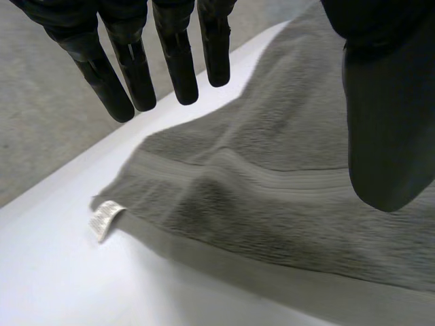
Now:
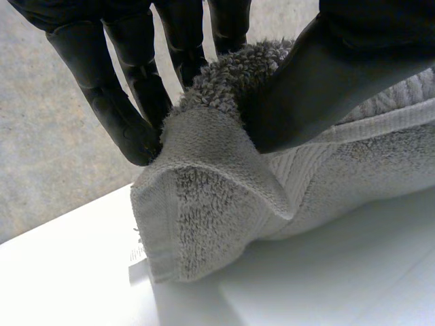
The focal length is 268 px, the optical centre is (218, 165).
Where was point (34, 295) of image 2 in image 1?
out of view
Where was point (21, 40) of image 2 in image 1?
out of view
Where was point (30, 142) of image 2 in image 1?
out of view
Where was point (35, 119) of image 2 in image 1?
out of view
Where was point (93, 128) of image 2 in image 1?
out of view
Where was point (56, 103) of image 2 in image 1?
out of view
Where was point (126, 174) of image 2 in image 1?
[18, 183]
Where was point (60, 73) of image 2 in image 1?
out of view
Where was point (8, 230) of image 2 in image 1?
out of view
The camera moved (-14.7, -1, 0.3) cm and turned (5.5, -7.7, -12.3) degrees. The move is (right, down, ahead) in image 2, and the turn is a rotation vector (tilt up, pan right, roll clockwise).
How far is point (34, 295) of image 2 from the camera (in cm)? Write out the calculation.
In image 1: out of view, so can't triangulate
Depth ≈ 35.3 cm
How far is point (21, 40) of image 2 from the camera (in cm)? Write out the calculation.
In image 1: out of view, so can't triangulate
Depth ≈ 49.8 cm
